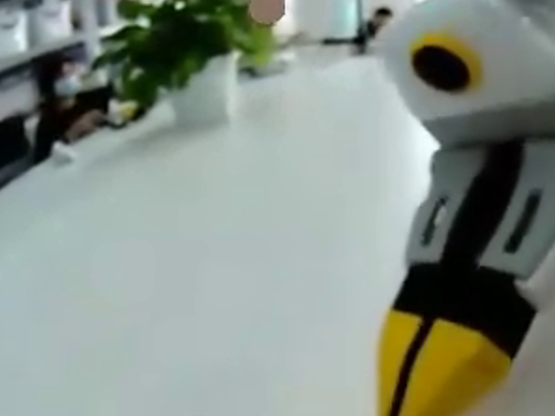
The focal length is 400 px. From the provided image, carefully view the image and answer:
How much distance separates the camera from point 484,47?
0.371 feet

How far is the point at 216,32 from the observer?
0.688 m

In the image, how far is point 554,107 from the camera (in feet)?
0.362

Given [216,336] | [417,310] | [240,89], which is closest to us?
[417,310]

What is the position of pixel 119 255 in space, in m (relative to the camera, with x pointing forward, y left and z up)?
(0.346, 0.147, -0.036)

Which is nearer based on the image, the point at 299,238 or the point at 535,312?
the point at 535,312

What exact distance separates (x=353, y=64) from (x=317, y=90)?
624 mm

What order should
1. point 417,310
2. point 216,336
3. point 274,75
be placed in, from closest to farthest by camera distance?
point 417,310, point 216,336, point 274,75

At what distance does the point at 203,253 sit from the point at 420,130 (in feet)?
1.178

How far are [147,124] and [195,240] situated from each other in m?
0.776

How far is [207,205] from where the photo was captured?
401mm

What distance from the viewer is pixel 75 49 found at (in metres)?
2.081

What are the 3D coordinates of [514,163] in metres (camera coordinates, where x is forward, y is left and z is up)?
(0.147, -0.097, 0.023)

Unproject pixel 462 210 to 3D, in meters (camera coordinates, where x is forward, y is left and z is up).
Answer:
(0.149, -0.074, 0.001)

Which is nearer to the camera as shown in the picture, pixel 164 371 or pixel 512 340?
pixel 512 340

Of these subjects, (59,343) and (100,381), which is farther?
(59,343)

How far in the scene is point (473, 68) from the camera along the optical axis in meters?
0.121

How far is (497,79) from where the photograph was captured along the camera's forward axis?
0.118 m

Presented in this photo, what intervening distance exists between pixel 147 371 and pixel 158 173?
0.388 m

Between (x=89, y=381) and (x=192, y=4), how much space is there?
68.5cm

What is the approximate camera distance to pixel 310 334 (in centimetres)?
20.4

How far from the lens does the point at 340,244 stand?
280 millimetres

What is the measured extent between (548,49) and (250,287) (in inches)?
8.37
